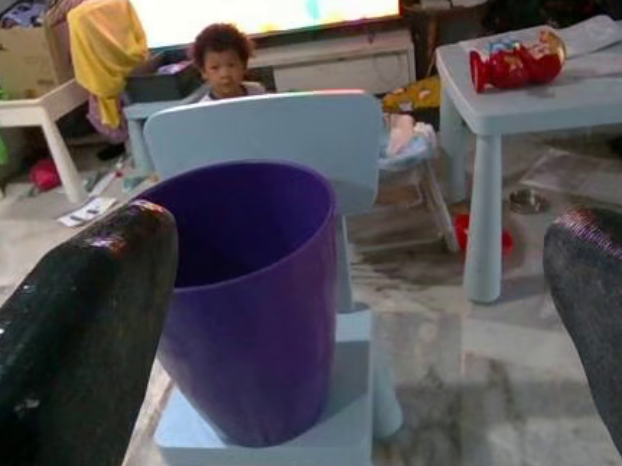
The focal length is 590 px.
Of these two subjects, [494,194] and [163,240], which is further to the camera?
[494,194]

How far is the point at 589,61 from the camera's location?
1.178 m

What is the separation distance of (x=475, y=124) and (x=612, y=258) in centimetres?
105.8

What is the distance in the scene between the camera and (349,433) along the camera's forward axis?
29.42 inches

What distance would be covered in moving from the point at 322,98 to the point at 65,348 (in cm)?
79.1

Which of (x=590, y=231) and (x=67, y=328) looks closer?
(x=67, y=328)

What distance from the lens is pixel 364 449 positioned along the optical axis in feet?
2.404

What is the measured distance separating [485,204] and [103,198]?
1.368m

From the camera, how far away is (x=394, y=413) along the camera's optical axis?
3.415ft

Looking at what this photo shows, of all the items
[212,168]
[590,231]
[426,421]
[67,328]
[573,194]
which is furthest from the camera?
[573,194]

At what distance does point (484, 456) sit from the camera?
0.988 meters

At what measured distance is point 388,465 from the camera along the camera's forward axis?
1006mm

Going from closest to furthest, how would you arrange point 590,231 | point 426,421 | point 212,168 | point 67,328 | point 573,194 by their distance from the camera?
point 67,328 < point 590,231 < point 212,168 < point 426,421 < point 573,194

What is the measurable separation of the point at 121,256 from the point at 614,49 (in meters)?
1.413

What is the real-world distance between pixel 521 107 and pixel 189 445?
0.794m

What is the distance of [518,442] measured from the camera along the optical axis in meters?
0.999

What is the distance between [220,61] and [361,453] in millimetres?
1276

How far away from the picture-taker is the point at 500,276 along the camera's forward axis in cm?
125.0

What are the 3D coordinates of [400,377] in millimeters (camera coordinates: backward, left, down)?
(-1158, -174, 279)

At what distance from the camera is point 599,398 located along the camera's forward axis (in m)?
0.095

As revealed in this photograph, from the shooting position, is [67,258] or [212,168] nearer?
[67,258]

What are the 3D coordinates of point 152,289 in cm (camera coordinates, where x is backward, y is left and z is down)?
(-8.6, 2.3, 0.8)

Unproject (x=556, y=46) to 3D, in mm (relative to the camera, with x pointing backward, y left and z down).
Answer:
(-1098, -471, -357)
